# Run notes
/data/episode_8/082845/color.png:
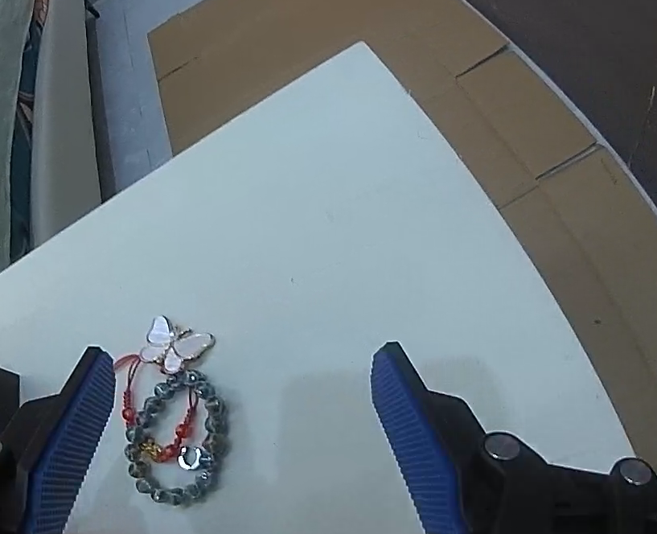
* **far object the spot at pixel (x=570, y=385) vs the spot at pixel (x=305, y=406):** The spot at pixel (x=305, y=406)
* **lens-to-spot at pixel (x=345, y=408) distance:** 22.0 cm
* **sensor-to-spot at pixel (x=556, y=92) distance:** 74.1 cm
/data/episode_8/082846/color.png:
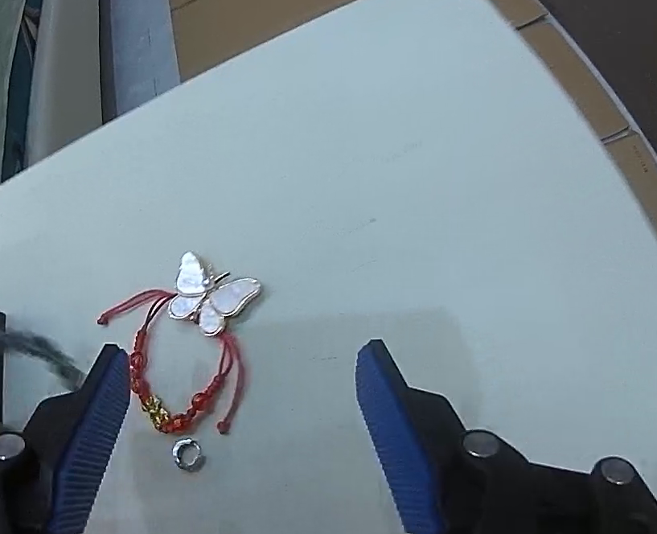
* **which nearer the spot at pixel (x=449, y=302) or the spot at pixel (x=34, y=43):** The spot at pixel (x=449, y=302)
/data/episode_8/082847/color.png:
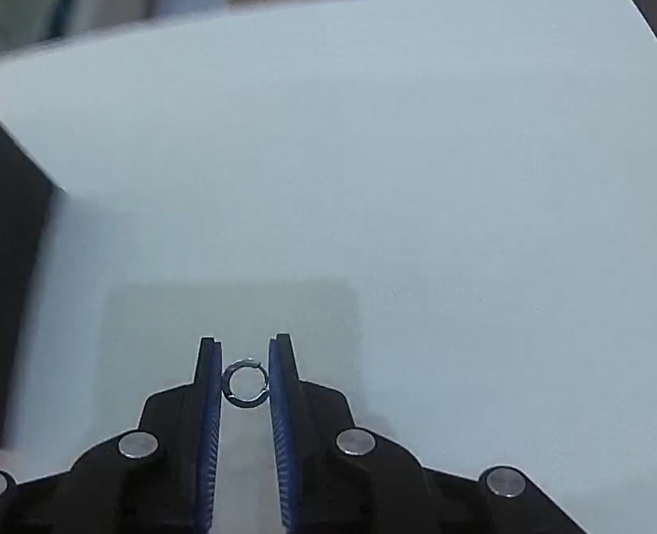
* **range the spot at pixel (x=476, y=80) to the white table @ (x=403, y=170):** 6.1 cm
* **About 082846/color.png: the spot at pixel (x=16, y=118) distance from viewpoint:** 53.1 cm
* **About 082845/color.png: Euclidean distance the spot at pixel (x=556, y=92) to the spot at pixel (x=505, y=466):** 82.1 cm
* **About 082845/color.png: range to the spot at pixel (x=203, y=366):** 25.2 cm
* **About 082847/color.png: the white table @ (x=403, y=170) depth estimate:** 19.5 cm
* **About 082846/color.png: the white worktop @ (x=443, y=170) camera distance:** 20.3 cm
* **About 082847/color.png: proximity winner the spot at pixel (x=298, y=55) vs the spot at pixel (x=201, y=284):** The spot at pixel (x=201, y=284)
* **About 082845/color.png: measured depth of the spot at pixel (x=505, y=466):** 7.8 cm
